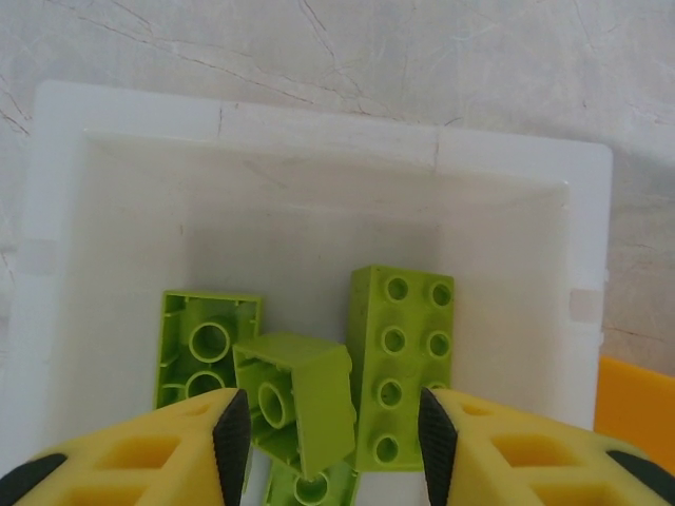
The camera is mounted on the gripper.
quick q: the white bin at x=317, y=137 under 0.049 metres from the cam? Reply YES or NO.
NO
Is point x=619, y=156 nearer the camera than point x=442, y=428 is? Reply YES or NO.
NO
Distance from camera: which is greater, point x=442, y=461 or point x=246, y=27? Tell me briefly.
Farther: point x=246, y=27
